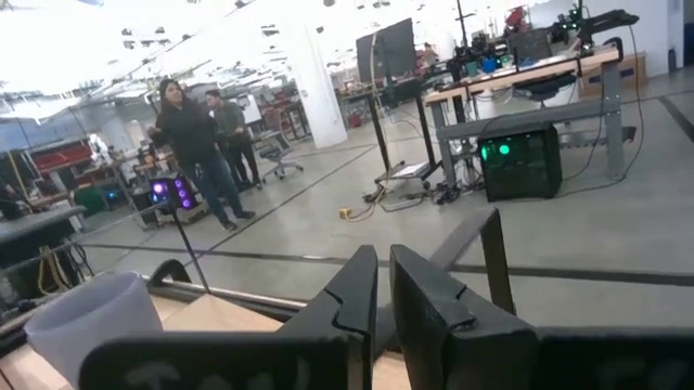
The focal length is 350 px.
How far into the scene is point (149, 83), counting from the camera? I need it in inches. ~185 in
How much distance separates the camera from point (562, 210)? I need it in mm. ~2131 mm
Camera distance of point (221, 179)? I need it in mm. ~3628 mm
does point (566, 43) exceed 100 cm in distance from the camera yep
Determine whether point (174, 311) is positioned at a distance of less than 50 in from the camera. yep
